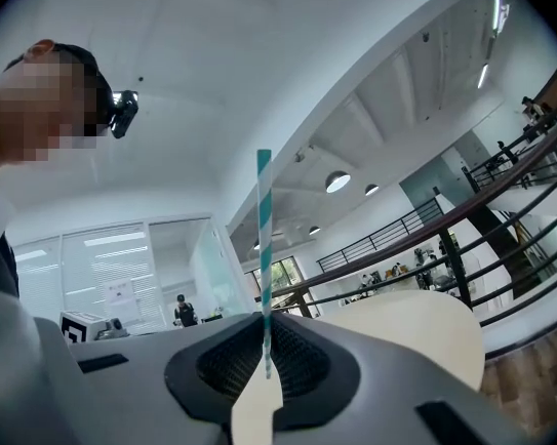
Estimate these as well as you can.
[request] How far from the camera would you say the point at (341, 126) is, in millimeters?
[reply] 3573 mm.
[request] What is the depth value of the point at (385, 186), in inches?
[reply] About 213.2 in from the camera.
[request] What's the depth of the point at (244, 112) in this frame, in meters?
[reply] 1.740 m or so.
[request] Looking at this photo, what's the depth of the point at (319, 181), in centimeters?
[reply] About 527.5 cm from the camera.
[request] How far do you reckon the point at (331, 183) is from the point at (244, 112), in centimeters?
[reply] I get 177.8 cm.
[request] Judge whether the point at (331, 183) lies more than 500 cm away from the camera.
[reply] No.
